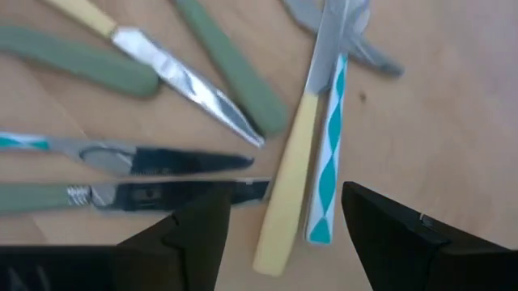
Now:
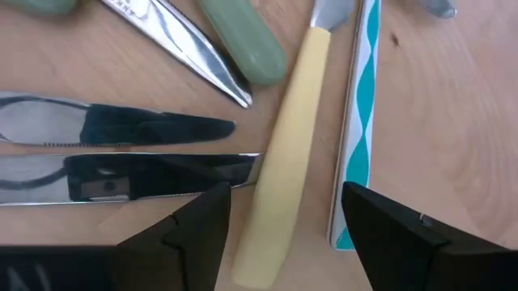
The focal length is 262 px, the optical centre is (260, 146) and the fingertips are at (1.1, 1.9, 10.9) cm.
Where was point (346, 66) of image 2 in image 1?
[322, 113]
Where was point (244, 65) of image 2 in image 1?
[259, 119]
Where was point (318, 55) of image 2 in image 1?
[309, 111]
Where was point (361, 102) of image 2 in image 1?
[331, 137]
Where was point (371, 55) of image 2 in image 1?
[339, 103]
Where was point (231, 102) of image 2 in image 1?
[251, 144]
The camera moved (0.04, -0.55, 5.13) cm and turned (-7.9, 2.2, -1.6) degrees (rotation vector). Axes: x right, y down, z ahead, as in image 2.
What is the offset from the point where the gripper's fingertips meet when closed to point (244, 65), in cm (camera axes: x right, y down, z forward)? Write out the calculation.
Same point in image 1: (259, 119)
Lens distortion: small
Corrected for the turn = (259, 119) rotated by (7.9, -2.2, 1.6) degrees = (250, 82)
Shift in y = 82 - 65 = 17 px
Pixels from centre = 82 - 146 = -64 px
Depth = (focal length * move down - pixels from centre * move ahead) / shift = (262 * (-0.55) - (-64) * 5.13) / 17 = (-144.1 - (-328.32)) / 17 = 184.22 / 17 = 10.8 cm
Right of the camera = (x - centre x) * depth / focal length = (244 - 260) * 10.8 / 262 = -0.7 cm
Down from the camera = (y - centre y) * depth / focal length = (65 - 146) * 10.8 / 262 = -3.3 cm
From the fingertips = (right, down, depth) - fingertips = (-0.7, -3.3, 10.8) - (1.1, 1.9, 10.9) = (-1.8, -5.2, -0.1) cm
Between the fingers? no
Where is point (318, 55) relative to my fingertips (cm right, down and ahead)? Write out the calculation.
Same point in image 1: (309, 111)
Lens distortion: small
Corrected for the turn = (309, 111) rotated by (7.9, -2.2, 1.6) degrees = (301, 75)
Shift in y = 75 - 55 = 20 px
Pixels from centre = 75 - 146 = -71 px
Depth = (focal length * move down - pixels from centre * move ahead) / shift = (262 * (-0.55) - (-71) * 5.13) / 20 = (-144.1 - (-364.23)) / 20 = 220.13 / 20 = 11.0 cm
Right of the camera = (x - centre x) * depth / focal length = (318 - 260) * 11.0 / 262 = 2.4 cm
Down from the camera = (y - centre y) * depth / focal length = (55 - 146) * 11.0 / 262 = -3.8 cm
From the fingertips = (right, down, depth) - fingertips = (2.4, -3.8, 11.0) - (1.1, 1.9, 10.9) = (1.3, -5.7, 0.1) cm
Between the fingers? no
